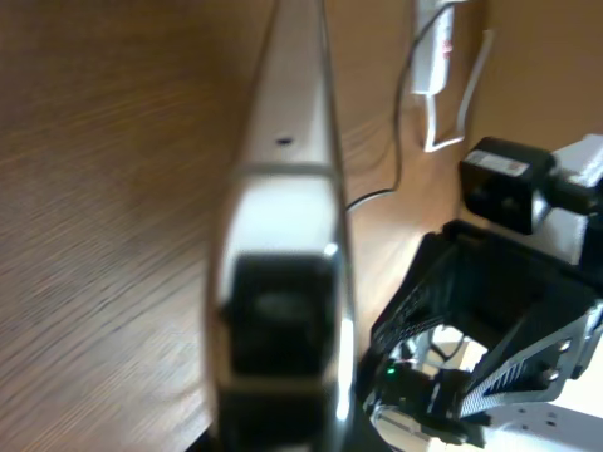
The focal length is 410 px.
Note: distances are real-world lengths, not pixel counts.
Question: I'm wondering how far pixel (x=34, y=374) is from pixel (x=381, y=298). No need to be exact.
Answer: 46 cm.

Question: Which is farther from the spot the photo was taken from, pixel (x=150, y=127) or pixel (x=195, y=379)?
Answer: Pixel (x=195, y=379).

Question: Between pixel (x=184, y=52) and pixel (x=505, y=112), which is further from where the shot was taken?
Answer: Pixel (x=505, y=112).

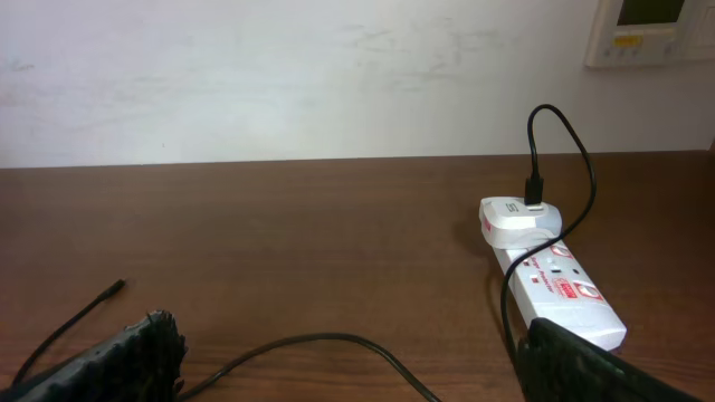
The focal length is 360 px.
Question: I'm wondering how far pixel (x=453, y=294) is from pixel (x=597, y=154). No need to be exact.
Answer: 45 cm.

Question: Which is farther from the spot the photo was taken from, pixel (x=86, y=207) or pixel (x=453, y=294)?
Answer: Pixel (x=86, y=207).

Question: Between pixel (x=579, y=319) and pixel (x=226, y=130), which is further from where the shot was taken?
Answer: Pixel (x=226, y=130).

